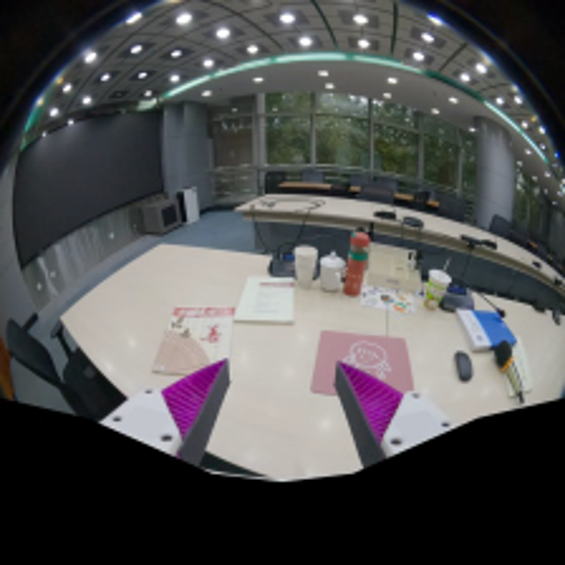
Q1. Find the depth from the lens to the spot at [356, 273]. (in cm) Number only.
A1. 72.5

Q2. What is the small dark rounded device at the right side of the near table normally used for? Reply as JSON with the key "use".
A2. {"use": "moving a computer's pointer"}

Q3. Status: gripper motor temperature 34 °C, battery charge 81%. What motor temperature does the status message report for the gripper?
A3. 34 °C

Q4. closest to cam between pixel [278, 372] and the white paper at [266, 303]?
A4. pixel [278, 372]

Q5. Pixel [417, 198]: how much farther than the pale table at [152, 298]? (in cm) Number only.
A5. 164.4

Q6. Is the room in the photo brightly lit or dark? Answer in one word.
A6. Bright

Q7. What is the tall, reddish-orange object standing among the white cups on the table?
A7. A bottle

